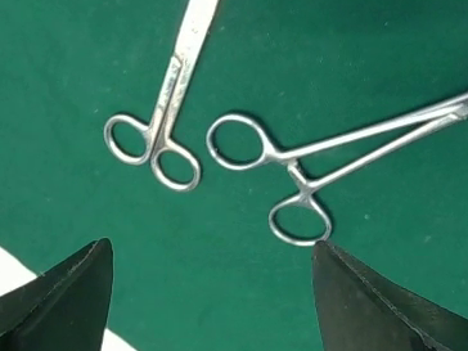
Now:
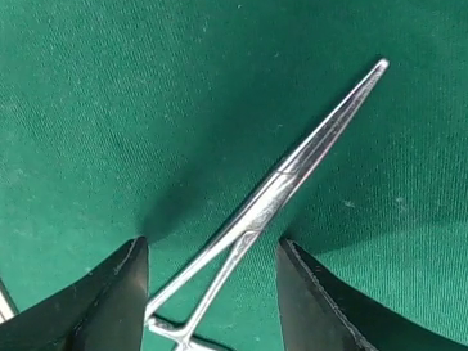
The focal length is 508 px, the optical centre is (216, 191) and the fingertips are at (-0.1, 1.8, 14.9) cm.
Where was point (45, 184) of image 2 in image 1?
[319, 2]
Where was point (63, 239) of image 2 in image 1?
[285, 59]
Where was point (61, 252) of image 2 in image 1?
[271, 69]
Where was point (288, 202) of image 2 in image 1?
out of view
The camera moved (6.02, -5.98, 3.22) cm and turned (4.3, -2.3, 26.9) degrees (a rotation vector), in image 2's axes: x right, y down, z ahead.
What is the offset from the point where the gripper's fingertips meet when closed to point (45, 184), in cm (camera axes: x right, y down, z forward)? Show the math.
In image 1: (319, 2)
Lens distortion: small
Without the rotation = (319, 2) rotated by (-4.3, 2.3, -26.9) degrees = (250, 12)
Disparity in x = 250 - 45 = 205 px
Pixels from centre = 250 - 216 = 34 px
Depth = (focal length * move right - pixels from centre * move ahead) / disparity = (508 * 6.02 - 34 * 3.22) / 205 = (3058.16 - 109.48) / 205 = 2948.68 / 205 = 14.4 cm
Right of the camera = (x - centre x) * depth / focal length = (45 - 216) * 14.4 / 508 = -4.8 cm
Down from the camera = (y - centre y) * depth / focal length = (184 - 191) * 14.4 / 508 = -0.2 cm
Offset = (right, down, depth) - fingertips = (-4.8, -0.2, 14.4) - (-0.1, 1.8, 14.9) = (-4.7, -2.0, -0.5) cm
Between the fingers? maybe
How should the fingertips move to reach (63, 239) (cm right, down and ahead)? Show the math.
In image 1: (285, 59)
Lens distortion: small
Without the rotation = (285, 59) rotated by (-4.3, 2.3, -26.9) degrees = (246, 76)
Disparity in x = 246 - 63 = 183 px
Pixels from centre = 246 - 216 = 30 px
Depth = (focal length * move right - pixels from centre * move ahead) / disparity = (508 * 6.02 - 30 * 3.22) / 183 = (3058.16 - 96.6) / 183 = 2961.56 / 183 = 16.2 cm
Right of the camera = (x - centre x) * depth / focal length = (63 - 216) * 16.2 / 508 = -4.9 cm
Down from the camera = (y - centre y) * depth / focal length = (239 - 191) * 16.2 / 508 = 1.5 cm
Offset = (right, down, depth) - fingertips = (-4.9, 1.5, 16.2) - (-0.1, 1.8, 14.9) = (-4.8, -0.3, 1.3) cm
Between the fingers? maybe
